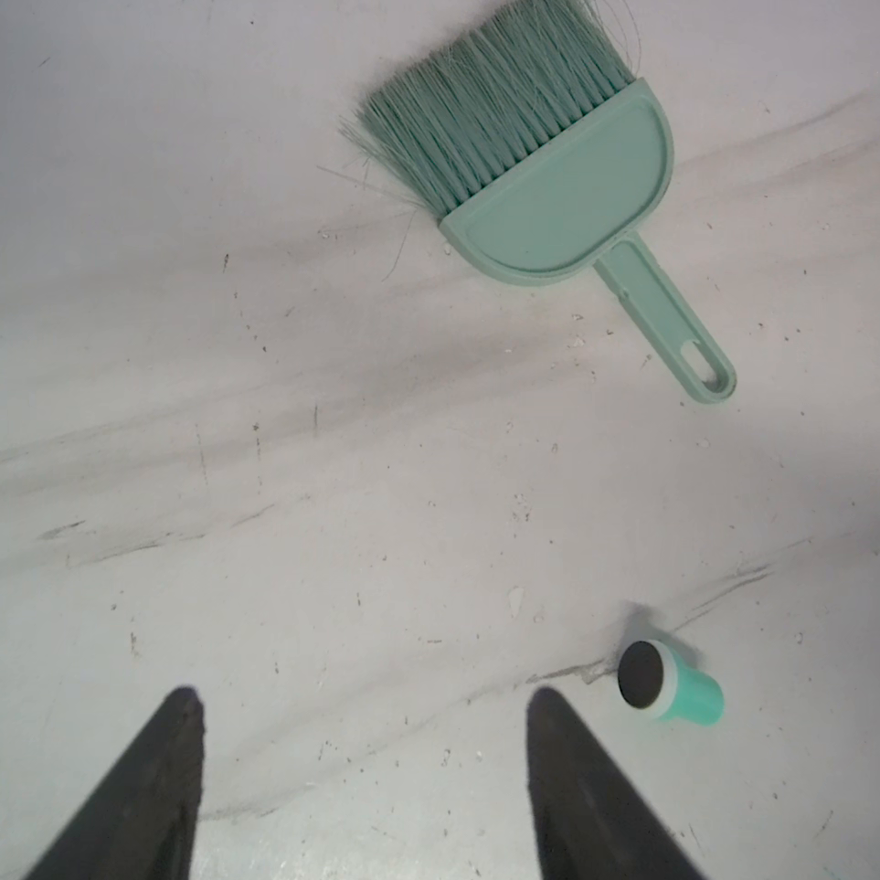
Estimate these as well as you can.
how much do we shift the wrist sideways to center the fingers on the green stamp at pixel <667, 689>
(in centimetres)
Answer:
10.8 centimetres right or so.
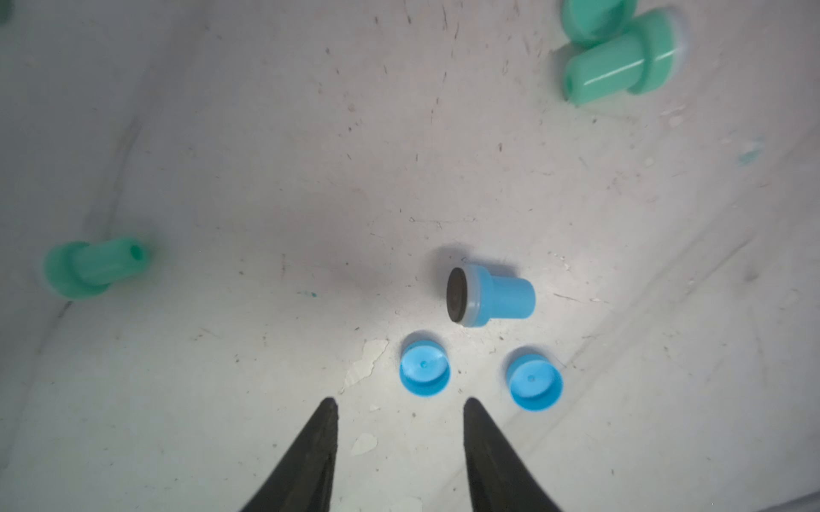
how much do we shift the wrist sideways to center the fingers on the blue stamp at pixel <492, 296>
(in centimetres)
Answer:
3.9 centimetres right or so.
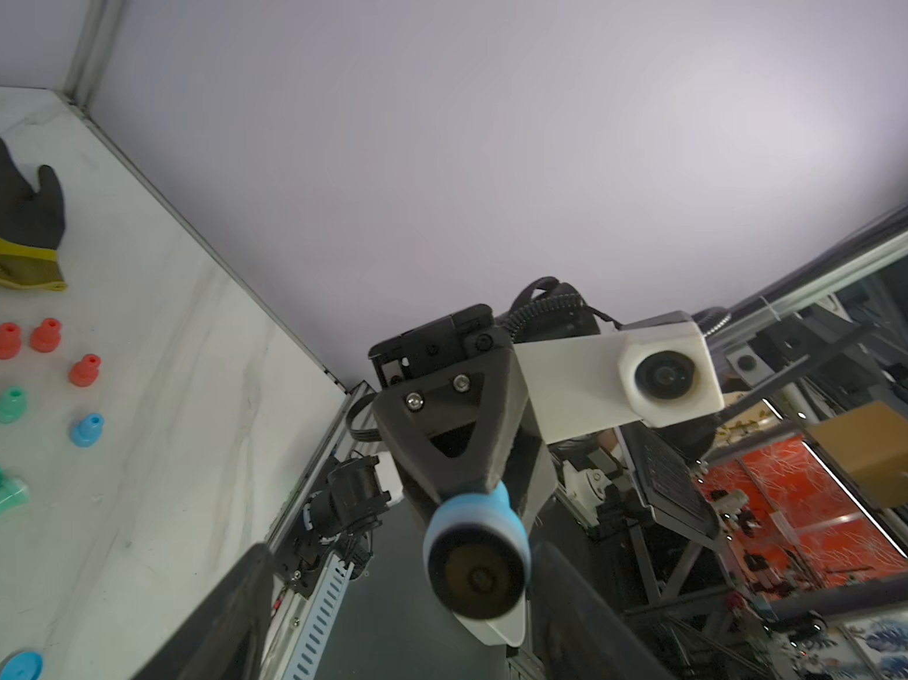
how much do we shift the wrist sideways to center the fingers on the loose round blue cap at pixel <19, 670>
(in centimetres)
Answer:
32.1 centimetres left or so.
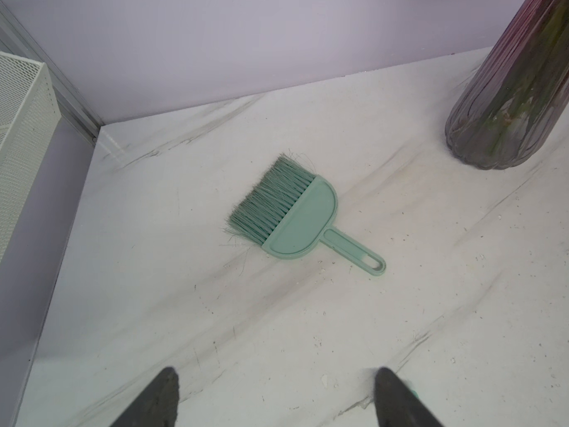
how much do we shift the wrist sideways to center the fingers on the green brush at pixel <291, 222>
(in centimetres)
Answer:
1.6 centimetres right or so.
